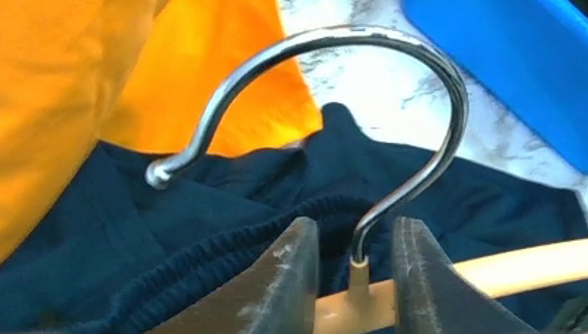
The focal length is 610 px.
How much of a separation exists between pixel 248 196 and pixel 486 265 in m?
0.217

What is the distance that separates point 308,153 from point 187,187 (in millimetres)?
85

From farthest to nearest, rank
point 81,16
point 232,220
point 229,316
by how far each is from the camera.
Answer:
point 232,220
point 81,16
point 229,316

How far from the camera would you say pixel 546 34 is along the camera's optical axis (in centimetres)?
43.5

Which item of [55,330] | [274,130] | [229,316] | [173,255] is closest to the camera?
[229,316]

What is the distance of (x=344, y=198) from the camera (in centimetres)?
35.3

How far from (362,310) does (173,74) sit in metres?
0.266

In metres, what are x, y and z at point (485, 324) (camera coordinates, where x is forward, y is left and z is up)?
(0.080, -0.026, -0.021)

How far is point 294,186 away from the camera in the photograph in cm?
37.8

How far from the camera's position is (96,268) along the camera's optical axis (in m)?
0.311

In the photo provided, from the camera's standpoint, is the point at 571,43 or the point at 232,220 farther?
the point at 571,43

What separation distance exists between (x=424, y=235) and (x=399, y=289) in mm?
27

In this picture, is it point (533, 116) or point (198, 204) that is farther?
point (533, 116)

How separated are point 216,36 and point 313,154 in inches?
3.83

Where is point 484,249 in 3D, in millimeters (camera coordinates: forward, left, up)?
(427, -137, -60)

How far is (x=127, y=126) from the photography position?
36.3 cm

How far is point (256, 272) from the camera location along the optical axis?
0.108 metres

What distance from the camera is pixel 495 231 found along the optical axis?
44.3 cm

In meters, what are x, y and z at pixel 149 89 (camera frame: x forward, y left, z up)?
(0.370, 0.082, 0.045)

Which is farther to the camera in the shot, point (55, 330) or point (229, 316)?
point (55, 330)

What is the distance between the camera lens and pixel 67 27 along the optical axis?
0.187 m

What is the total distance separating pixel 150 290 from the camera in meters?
0.301

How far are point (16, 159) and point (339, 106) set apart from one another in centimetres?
24.6
